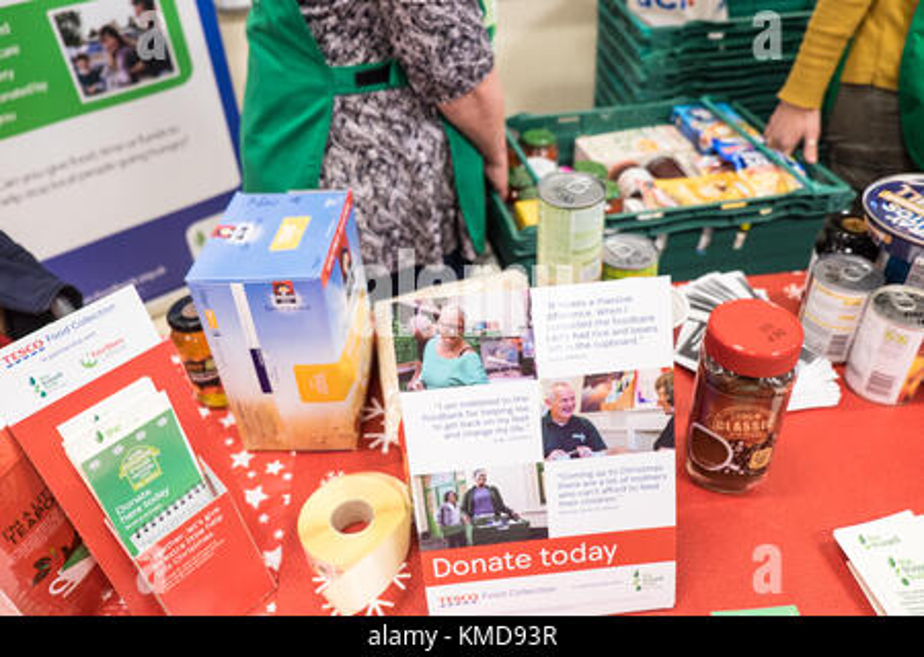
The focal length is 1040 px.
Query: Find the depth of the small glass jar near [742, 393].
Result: 89.8 centimeters
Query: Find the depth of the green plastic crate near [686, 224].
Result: 142.3 centimeters
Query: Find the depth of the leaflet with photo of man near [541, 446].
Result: 84.4 centimeters
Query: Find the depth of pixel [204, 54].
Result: 194.0 centimeters
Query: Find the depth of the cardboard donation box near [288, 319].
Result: 95.6 centimeters
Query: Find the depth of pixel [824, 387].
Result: 105.8 centimeters
